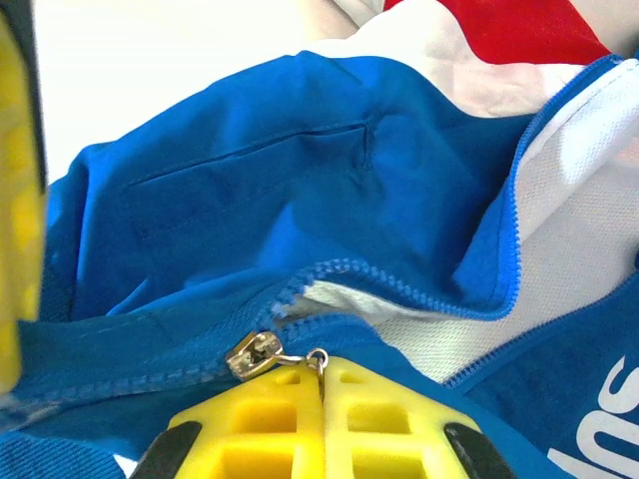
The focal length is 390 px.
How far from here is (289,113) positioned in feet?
0.56

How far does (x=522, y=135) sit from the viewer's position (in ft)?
0.72

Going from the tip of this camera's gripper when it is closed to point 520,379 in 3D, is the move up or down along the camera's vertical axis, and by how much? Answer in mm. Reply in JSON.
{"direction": "down", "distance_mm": 39}

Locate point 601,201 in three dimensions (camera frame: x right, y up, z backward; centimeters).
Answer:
(18.3, 2.5, -25.0)

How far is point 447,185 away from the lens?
19.2 centimetres

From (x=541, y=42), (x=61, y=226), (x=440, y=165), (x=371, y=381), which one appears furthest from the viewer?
(x=541, y=42)

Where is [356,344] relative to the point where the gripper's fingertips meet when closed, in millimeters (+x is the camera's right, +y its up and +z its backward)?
(10, 3, -20)

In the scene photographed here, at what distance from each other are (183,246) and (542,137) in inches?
7.88

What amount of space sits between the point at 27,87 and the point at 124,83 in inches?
6.00

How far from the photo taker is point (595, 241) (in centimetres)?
24.2

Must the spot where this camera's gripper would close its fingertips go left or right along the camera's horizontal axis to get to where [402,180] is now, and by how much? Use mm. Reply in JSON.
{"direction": "right", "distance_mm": 39}

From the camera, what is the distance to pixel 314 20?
0.795ft

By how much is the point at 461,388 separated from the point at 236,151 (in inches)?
6.07

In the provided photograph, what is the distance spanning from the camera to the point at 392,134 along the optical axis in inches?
7.23

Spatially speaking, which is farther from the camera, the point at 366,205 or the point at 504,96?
the point at 504,96

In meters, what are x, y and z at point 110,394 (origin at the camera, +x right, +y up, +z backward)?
(-0.044, -0.033, -0.082)

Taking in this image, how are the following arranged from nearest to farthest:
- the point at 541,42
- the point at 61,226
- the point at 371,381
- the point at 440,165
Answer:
the point at 371,381 → the point at 61,226 → the point at 440,165 → the point at 541,42

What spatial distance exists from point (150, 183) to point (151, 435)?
10.1cm

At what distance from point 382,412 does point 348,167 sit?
0.434 ft

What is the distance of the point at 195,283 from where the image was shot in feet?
0.51

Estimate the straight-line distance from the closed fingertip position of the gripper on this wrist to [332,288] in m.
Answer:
0.05

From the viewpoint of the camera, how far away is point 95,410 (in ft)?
0.28

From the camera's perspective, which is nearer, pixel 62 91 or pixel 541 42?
pixel 62 91

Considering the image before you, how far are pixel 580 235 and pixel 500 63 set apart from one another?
11.9 cm

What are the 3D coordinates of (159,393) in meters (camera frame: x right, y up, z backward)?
(-0.036, -0.035, -0.089)

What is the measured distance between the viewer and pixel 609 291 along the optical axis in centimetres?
23.6
